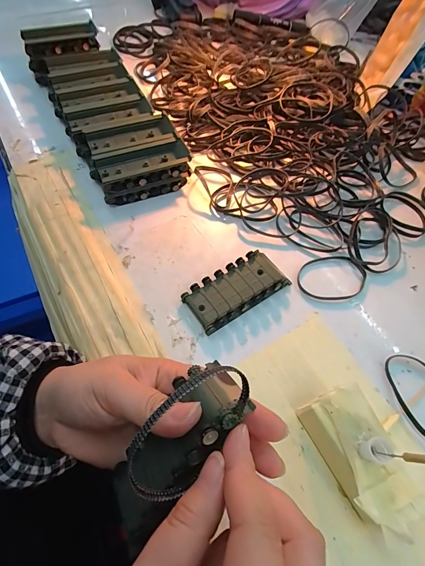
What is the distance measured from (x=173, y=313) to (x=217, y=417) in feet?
0.443

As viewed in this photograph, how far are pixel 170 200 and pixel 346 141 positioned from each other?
8.36 inches

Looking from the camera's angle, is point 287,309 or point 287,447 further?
point 287,309

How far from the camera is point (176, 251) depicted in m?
0.313

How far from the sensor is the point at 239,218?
341 millimetres

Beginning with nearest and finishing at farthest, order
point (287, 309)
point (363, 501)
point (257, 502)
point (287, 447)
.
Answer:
point (257, 502) → point (363, 501) → point (287, 447) → point (287, 309)

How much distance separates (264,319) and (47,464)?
7.82 inches

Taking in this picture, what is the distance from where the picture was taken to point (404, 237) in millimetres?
345

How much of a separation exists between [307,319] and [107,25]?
798 mm

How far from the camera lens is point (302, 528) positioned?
0.413ft

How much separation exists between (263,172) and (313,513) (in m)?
0.317

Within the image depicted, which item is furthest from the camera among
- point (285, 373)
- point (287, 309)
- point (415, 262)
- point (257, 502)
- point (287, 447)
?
point (415, 262)

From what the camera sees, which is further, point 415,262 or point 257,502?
point 415,262

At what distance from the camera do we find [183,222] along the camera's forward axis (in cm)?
33.3

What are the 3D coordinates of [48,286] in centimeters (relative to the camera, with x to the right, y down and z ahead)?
(-14.9, 0.3, 27.8)

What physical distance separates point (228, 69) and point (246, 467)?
18.67 inches

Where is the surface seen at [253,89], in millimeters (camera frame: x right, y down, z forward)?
(53, -256, 429)

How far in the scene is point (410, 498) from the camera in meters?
0.191

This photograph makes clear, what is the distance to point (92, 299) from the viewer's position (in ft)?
0.874

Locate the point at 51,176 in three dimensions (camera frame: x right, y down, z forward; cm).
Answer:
(-18.2, -12.0, 34.9)

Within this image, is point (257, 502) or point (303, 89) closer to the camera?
point (257, 502)

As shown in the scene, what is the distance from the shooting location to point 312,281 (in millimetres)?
306

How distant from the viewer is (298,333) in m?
0.277
